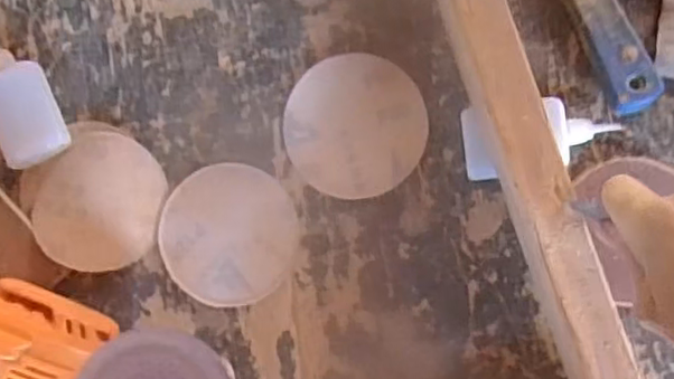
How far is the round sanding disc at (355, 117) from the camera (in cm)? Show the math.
Endpoints: (355, 52), (355, 200)
Physical span ≈ 9.9 cm
Apparent span = 200 − 52 = 148 px
Focal length ≈ 700 px
Distance from the camera = focal length × physical span ÷ apparent span = 700 × 9.9 ÷ 148 = 46.8 cm
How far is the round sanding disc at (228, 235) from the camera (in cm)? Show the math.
Endpoints: (228, 162), (228, 308)
Physical span ≈ 9.9 cm
Apparent span = 308 − 162 = 146 px
Distance from the camera = focal length × physical span ÷ apparent span = 700 × 9.9 ÷ 146 = 47.5 cm
